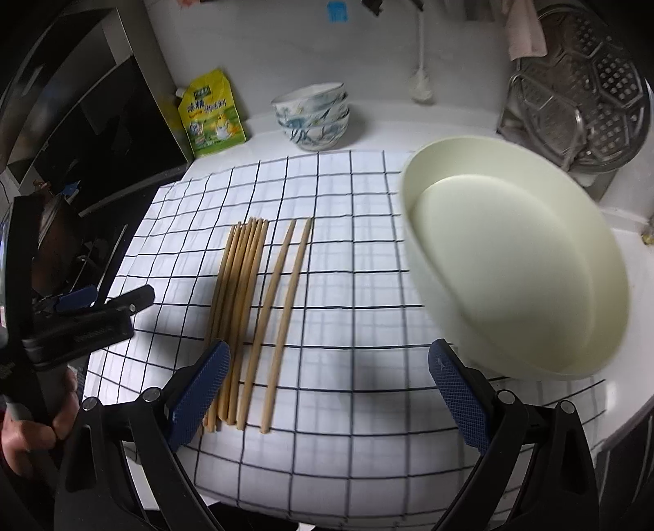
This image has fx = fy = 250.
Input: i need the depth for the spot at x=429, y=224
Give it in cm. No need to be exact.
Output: 25 centimetres.
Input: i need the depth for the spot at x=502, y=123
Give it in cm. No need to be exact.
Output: 36 centimetres.
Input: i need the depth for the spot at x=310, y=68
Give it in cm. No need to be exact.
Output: 34 centimetres.
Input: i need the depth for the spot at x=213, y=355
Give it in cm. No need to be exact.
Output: 9 centimetres.
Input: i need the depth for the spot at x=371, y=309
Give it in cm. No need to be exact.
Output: 24 centimetres.
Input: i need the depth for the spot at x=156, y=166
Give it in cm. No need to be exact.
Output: 43 centimetres.
